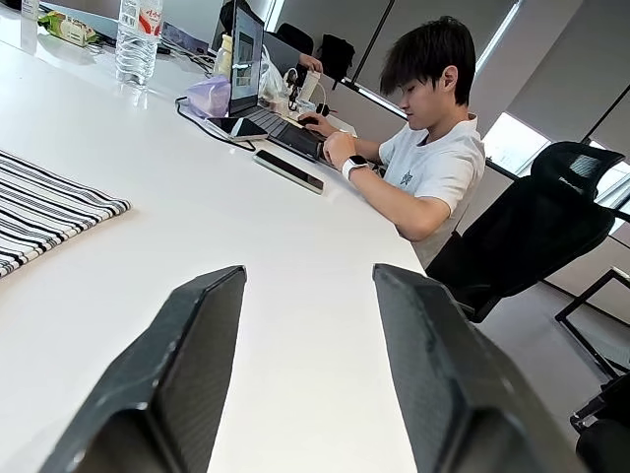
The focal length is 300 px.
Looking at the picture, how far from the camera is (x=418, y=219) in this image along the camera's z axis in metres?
0.668

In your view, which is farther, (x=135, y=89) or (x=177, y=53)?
(x=177, y=53)

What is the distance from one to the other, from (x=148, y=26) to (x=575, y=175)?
114.8cm

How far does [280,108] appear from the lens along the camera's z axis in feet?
3.453

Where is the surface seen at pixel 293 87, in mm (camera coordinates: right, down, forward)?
(-88, -710, 1285)

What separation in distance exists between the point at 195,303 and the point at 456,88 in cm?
93.5

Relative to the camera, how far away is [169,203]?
34.2cm

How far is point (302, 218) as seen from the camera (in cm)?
47.2

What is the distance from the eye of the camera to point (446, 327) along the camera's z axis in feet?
0.203

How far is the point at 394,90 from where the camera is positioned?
32.45 inches

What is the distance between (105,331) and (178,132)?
423mm

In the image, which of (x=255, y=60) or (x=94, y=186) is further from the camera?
(x=255, y=60)

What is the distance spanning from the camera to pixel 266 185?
1.669 feet

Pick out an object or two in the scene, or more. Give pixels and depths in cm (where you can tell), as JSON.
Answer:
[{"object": "open laptop", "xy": [246, 59], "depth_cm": 77.8}, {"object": "water bottle", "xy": [133, 38]}]

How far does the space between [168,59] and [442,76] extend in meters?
0.807

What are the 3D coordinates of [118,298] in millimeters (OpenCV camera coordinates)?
(-144, 33, 221)

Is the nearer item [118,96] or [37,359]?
[37,359]

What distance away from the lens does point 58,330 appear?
0.184m
